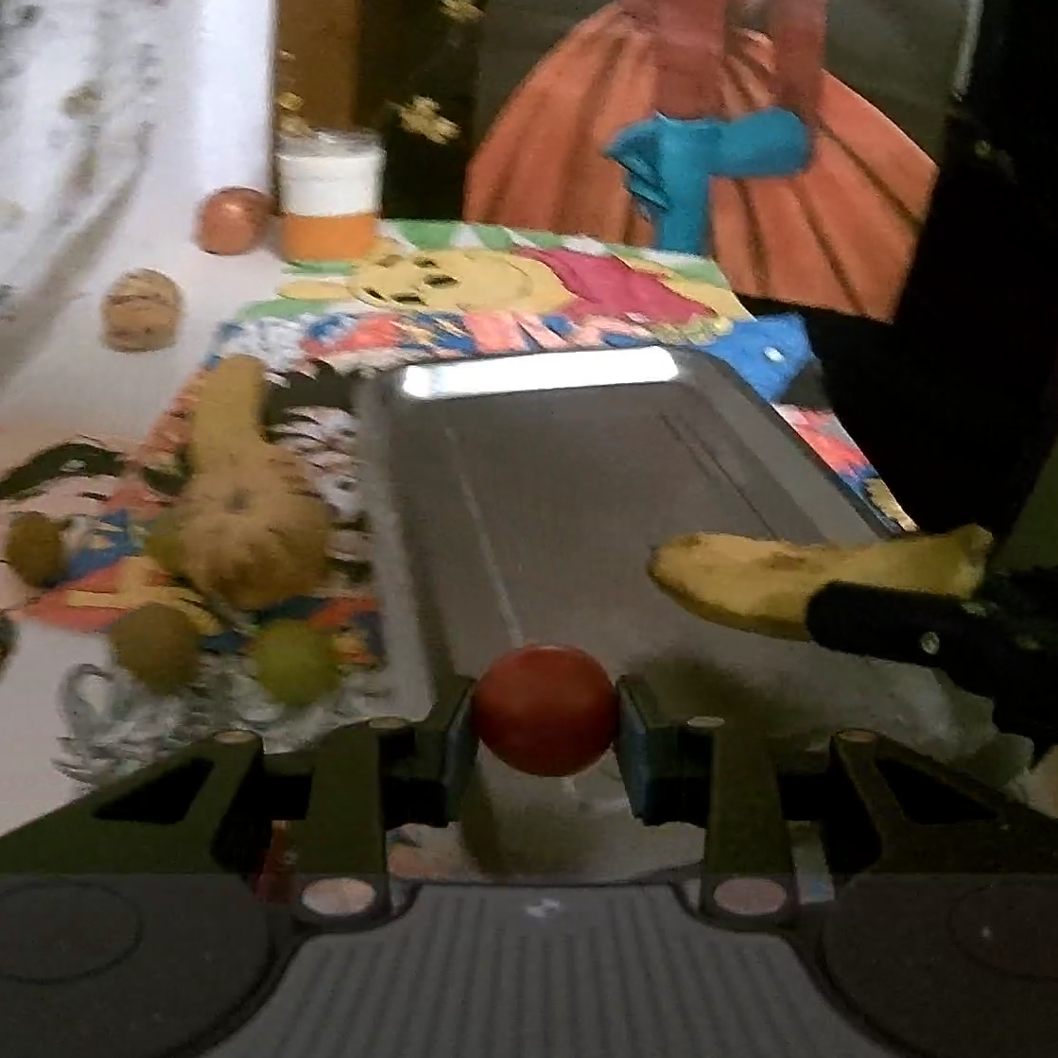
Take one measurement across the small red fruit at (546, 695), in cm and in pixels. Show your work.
Actual size: about 2.6 cm
Endpoints: (546, 646), (546, 776)
Size in pixels = 776 - 646 = 130 px
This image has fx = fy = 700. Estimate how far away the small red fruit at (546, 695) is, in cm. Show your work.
Distance = focal length * actual size / size in pixels = 700 * 2.6 / 130 = 14.0 cm
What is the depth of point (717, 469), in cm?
32.3
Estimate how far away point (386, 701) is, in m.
0.204
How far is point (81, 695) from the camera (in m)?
0.181
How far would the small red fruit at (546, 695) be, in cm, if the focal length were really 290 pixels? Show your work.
Distance = focal length * actual size / size in pixels = 290 * 2.6 / 130 = 5.8 cm
